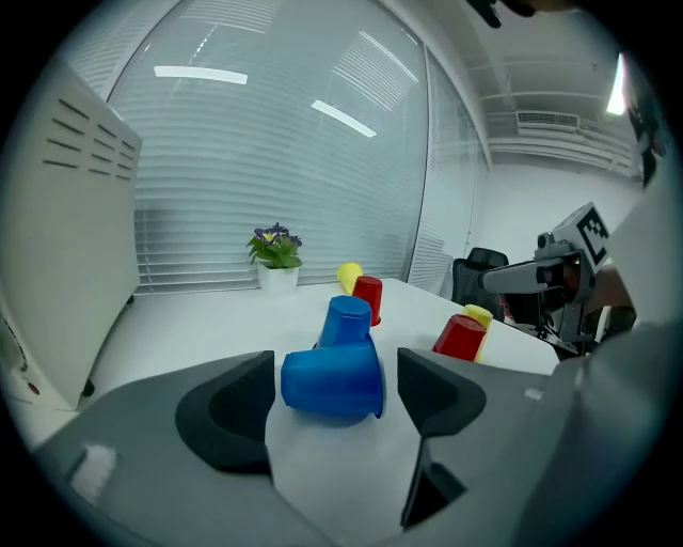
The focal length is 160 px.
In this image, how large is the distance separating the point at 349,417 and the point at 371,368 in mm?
74

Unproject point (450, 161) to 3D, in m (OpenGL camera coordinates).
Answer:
(0.706, 0.703, -0.798)

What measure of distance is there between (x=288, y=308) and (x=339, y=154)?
42.7 cm

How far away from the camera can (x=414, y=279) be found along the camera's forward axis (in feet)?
2.698

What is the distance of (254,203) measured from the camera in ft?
1.039

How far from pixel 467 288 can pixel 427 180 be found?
0.886 m

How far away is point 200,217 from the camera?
25.6 centimetres

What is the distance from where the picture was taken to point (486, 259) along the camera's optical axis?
97.6cm

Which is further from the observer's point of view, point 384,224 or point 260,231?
point 384,224

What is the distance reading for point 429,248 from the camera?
836mm

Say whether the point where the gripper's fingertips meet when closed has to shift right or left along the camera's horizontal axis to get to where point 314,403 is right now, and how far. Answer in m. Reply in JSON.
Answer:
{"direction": "left", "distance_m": 0.028}

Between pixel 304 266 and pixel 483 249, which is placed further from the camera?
pixel 483 249

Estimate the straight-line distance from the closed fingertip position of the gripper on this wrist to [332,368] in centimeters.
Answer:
2.3

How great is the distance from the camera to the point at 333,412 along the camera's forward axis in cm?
10.0

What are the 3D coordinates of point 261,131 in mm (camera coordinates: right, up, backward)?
(-178, 312, -271)

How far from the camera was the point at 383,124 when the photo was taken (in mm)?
448

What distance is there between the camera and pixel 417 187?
64.1cm

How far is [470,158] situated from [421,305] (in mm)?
1585

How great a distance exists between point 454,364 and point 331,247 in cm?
43.9

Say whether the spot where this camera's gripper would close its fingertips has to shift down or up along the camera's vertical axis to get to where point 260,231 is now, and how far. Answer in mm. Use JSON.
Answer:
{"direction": "up", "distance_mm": 126}

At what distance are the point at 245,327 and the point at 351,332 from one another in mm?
164

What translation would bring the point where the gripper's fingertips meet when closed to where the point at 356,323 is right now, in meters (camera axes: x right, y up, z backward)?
(0.008, 0.001, -0.045)

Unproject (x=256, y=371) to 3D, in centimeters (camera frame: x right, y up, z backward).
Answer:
(-4.0, -4.8, -6.4)

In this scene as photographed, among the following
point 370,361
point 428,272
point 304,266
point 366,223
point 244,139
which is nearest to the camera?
point 370,361

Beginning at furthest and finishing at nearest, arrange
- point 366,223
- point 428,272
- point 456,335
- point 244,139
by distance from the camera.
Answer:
point 428,272 → point 366,223 → point 244,139 → point 456,335

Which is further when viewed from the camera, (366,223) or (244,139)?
(366,223)

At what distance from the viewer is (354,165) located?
17.21 inches
